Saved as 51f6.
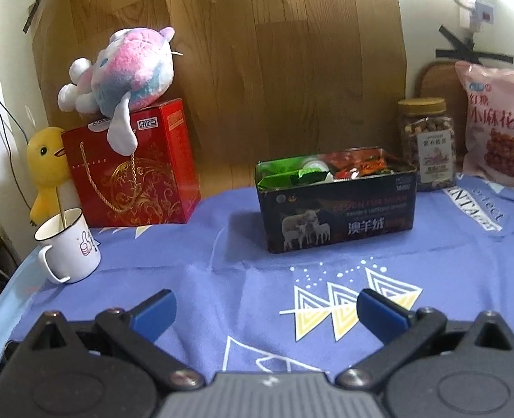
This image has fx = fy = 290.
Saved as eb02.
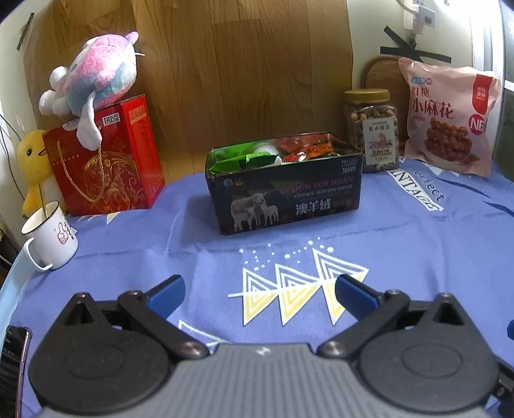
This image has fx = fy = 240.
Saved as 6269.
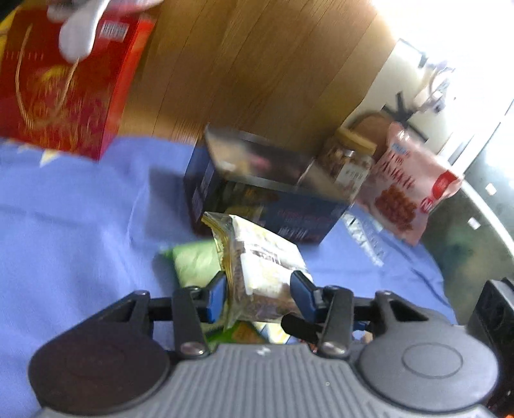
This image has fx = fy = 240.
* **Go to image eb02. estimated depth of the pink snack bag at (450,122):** 33.1 cm
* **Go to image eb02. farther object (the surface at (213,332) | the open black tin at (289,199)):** the open black tin at (289,199)
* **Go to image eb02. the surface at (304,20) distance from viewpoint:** 32.1 cm
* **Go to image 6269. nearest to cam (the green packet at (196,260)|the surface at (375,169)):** the green packet at (196,260)
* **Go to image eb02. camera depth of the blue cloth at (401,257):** 23.8 cm
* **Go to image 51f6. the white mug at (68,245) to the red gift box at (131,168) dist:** 15.1 cm
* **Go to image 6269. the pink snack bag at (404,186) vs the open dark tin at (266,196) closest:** the open dark tin
